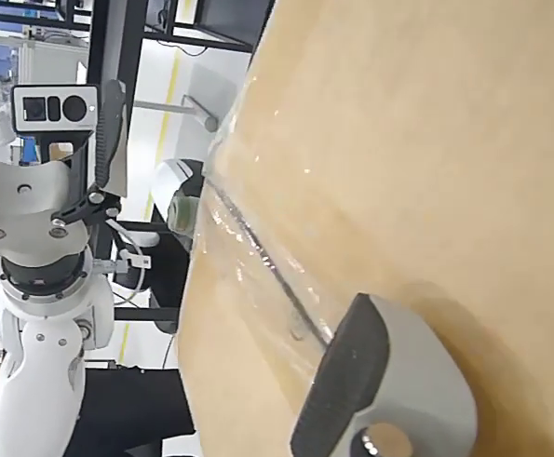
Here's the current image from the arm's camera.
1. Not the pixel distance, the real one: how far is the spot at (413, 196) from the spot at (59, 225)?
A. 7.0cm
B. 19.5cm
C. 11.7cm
B.
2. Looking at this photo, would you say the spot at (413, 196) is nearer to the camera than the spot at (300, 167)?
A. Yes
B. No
A.
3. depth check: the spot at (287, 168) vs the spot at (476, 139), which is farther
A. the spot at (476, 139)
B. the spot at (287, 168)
B.
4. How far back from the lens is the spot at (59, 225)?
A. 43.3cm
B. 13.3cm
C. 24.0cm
C.
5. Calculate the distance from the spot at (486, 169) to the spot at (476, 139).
0.7cm
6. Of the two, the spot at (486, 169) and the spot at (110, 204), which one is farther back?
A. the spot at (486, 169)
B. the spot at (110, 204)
B.
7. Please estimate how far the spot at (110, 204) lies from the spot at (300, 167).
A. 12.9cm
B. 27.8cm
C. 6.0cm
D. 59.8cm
A.
